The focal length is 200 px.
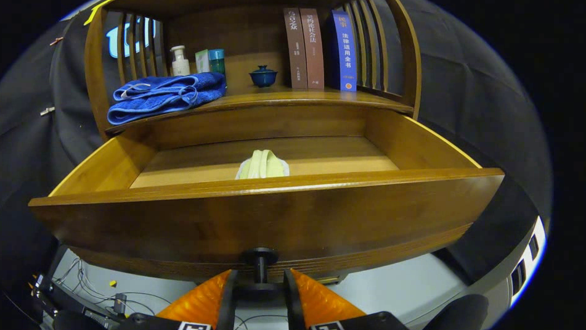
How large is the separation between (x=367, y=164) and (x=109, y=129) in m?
0.448

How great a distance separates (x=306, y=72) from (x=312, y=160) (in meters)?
0.243

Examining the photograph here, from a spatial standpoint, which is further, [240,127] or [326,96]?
[240,127]

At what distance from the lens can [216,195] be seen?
3.88 inches

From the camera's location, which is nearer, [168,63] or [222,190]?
[222,190]

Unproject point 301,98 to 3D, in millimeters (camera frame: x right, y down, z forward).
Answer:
(15, -110, 276)

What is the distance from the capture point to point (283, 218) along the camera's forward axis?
0.364 ft

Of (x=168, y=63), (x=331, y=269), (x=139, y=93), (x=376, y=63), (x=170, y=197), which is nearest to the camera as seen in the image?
(x=170, y=197)

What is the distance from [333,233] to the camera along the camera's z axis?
0.123 meters

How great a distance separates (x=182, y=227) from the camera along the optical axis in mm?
103

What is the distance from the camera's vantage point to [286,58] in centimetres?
52.1

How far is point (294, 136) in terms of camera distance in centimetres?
42.8

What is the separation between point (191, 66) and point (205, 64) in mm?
116

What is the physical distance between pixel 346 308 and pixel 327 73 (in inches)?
21.54

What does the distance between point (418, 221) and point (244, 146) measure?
336 mm

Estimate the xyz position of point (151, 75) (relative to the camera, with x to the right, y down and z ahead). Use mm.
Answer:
(-343, -290, 379)

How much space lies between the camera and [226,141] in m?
0.414

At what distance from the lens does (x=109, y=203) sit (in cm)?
8.7

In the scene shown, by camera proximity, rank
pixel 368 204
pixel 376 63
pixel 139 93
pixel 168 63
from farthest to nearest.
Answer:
pixel 168 63 → pixel 376 63 → pixel 139 93 → pixel 368 204

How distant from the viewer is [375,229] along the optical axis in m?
0.128

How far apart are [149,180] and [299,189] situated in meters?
0.318

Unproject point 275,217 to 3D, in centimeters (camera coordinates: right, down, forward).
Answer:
(-1.0, 3.4, 11.0)
